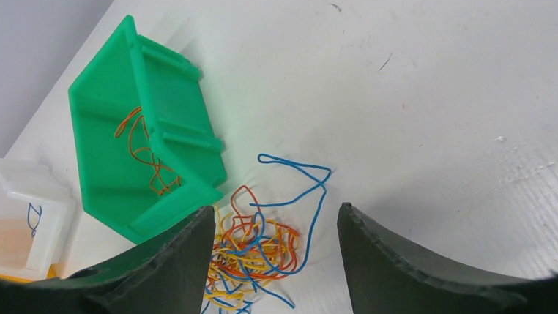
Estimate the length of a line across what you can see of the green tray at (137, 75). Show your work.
True size ≈ 13.6 cm
Edge pixels: (75, 137), (209, 119)
Apparent size = √((209 - 75)² + (137 - 119)²) = 135 px
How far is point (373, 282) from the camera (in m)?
0.095
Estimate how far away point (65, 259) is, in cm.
47.2
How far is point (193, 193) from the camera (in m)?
0.267
